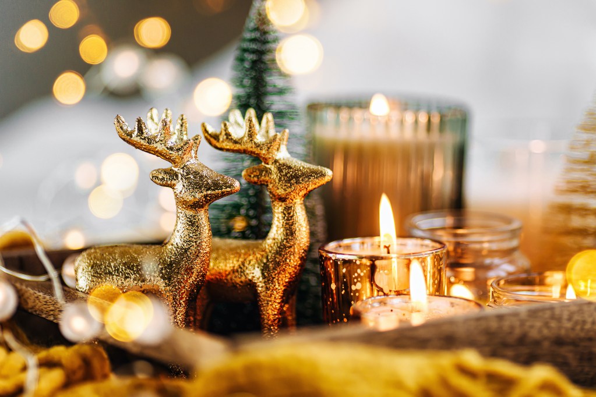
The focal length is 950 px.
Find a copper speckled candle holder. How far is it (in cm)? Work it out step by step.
Pixel: (374, 271)
Endpoints: (322, 283), (445, 256)
Apparent size = sqrt((445 - 322)^2 + (283 - 256)^2) = 126 px
True size ≈ 5.3 cm
Depth = focal length * true size / apparent size = 950 * 5.3 / 126 = 40.0 cm
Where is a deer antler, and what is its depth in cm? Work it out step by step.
Pixel: (160, 137)
Endpoints: (113, 122), (197, 148)
Apparent size = sqrt((197 - 113)^2 + (148 - 122)^2) = 88 px
True size ≈ 3.6 cm
Depth = focal length * true size / apparent size = 950 * 3.6 / 88 = 38.9 cm
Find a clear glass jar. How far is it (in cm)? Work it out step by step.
Pixel: (472, 247)
Endpoints: (411, 215), (524, 271)
Apparent size = sqrt((524 - 411)^2 + (271 - 215)^2) = 126 px
True size ≈ 6.2 cm
Depth = focal length * true size / apparent size = 950 * 6.2 / 126 = 46.7 cm
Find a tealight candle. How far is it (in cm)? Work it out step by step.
Pixel: (411, 305)
Endpoints: (351, 312), (477, 302)
Apparent size = sqrt((477 - 351)^2 + (312 - 302)^2) = 126 px
True size ≈ 5.0 cm
Depth = focal length * true size / apparent size = 950 * 5.0 / 126 = 37.7 cm
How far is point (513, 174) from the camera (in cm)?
54.3
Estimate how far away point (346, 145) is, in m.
0.52
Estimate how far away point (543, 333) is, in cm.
32.1
